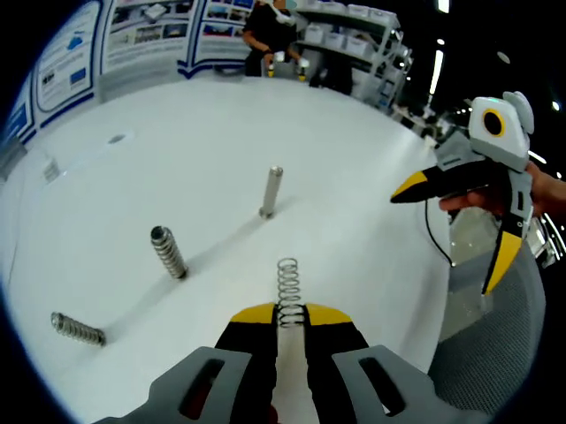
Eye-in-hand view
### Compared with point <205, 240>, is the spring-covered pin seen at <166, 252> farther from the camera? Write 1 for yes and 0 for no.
0

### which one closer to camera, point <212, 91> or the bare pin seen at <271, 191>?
the bare pin seen at <271, 191>

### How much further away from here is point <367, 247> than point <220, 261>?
roughly 50 mm

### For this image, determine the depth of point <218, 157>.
roughly 253 mm

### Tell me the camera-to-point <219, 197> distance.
roughly 202 mm

